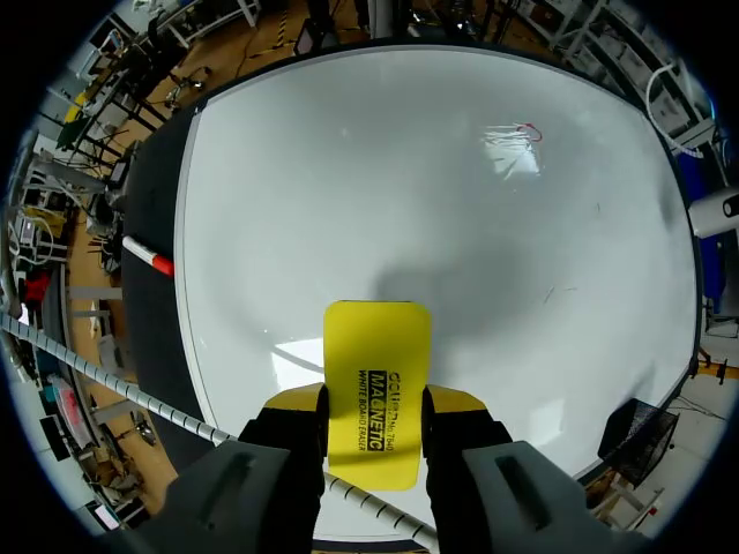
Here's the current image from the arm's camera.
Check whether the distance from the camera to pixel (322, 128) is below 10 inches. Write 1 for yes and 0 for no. 1
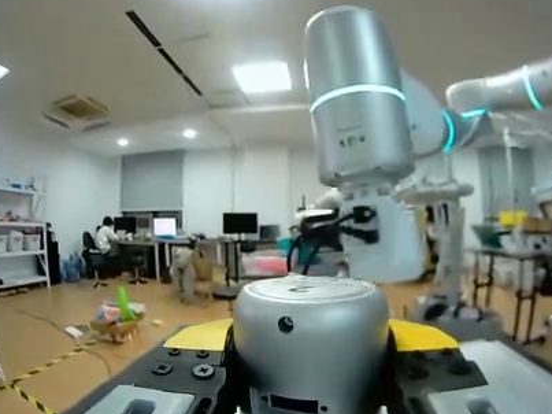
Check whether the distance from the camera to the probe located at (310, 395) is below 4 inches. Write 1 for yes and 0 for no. 1
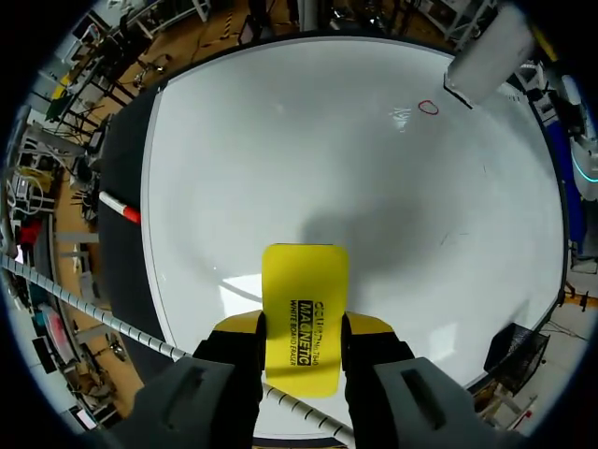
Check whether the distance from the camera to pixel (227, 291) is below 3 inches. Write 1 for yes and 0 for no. 0
